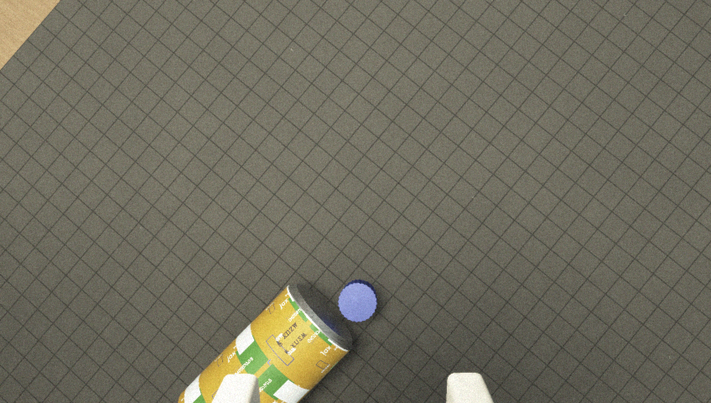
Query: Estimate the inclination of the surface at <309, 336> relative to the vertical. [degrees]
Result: 84
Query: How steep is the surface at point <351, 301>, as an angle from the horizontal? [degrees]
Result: 0
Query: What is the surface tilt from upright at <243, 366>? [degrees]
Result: 65
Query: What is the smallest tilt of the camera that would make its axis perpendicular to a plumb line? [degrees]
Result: 85
